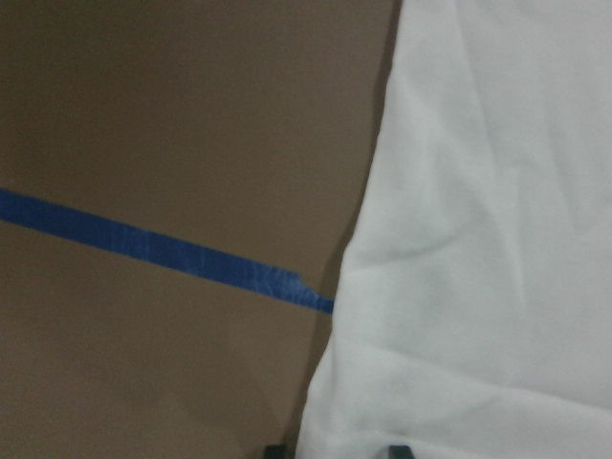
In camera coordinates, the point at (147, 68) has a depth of 0.139 m.
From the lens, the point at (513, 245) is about 0.146 m away.
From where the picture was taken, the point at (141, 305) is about 0.147 m away.
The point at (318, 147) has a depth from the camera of 0.142 m.
